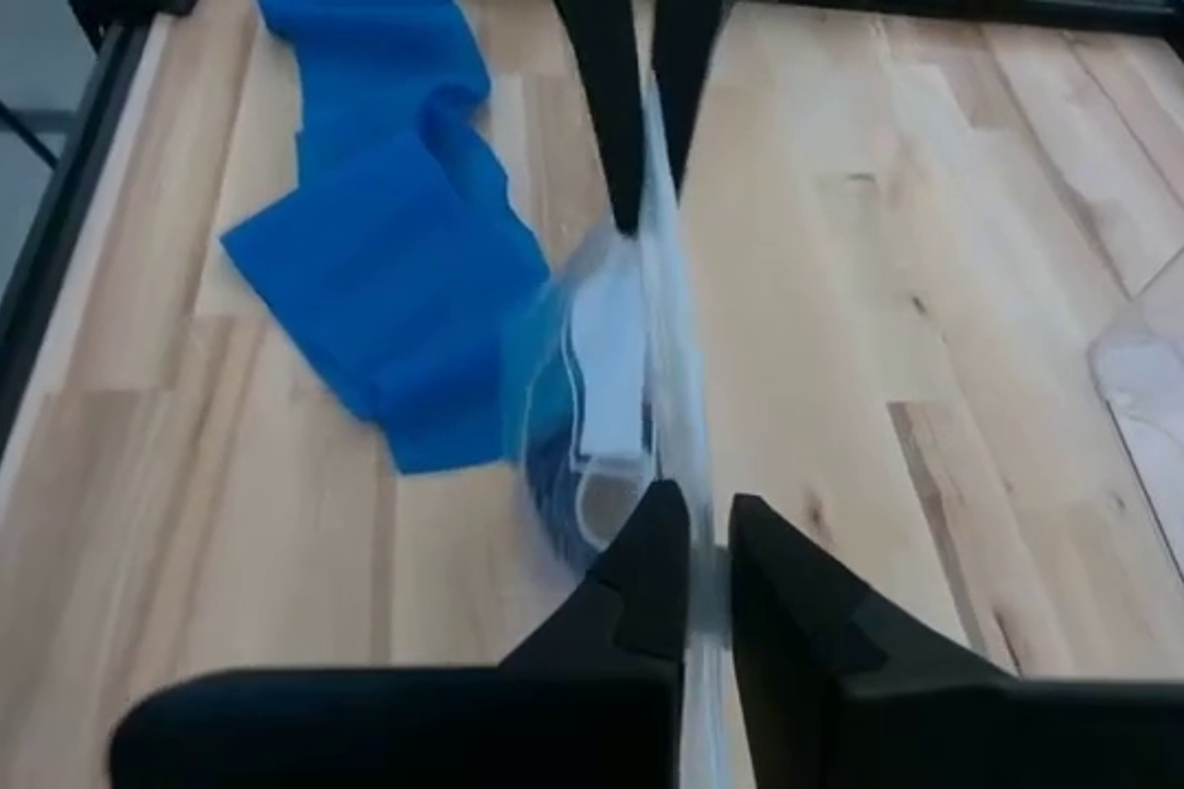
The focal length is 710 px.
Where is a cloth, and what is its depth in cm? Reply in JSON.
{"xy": [391, 261], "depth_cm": 32.1}
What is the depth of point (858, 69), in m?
0.47
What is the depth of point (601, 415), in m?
0.14
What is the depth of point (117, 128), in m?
0.35
